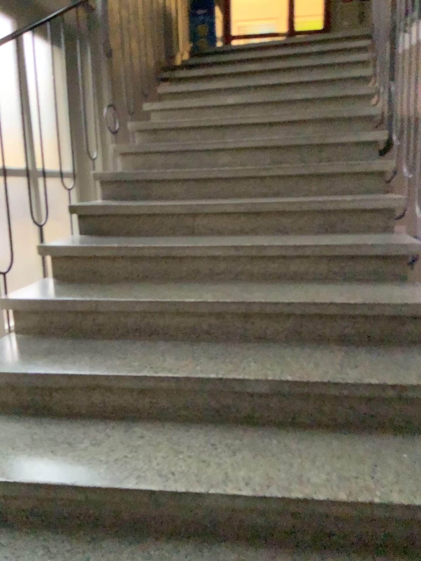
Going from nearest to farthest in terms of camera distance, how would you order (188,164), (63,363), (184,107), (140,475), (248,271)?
(140,475)
(63,363)
(248,271)
(188,164)
(184,107)

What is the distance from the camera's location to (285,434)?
134 cm

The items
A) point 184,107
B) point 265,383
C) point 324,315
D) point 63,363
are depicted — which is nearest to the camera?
point 265,383

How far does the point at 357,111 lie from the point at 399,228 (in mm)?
1240

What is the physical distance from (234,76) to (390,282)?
2.70m

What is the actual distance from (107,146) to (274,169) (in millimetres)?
1014

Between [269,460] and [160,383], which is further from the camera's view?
[160,383]

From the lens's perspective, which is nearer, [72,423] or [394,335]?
[72,423]

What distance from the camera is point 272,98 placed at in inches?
132

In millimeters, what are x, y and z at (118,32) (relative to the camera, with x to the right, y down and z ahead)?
(-685, -1816, 3436)

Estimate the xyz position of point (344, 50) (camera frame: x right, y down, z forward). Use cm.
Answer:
(109, -182, 371)

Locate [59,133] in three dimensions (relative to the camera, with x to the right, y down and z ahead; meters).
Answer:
(-1.09, -1.02, 3.31)

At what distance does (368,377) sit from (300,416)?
0.77 feet

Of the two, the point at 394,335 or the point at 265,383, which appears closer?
the point at 265,383

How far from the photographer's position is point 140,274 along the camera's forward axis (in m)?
1.97

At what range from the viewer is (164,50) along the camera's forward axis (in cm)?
399

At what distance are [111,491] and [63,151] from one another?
2702mm

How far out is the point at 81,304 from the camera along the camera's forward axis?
5.78 feet

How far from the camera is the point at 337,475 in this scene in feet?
3.78

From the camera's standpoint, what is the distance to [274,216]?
2.23 m

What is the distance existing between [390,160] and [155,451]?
1.83 m

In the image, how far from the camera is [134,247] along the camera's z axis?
2021 mm

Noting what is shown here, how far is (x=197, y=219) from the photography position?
89.6 inches
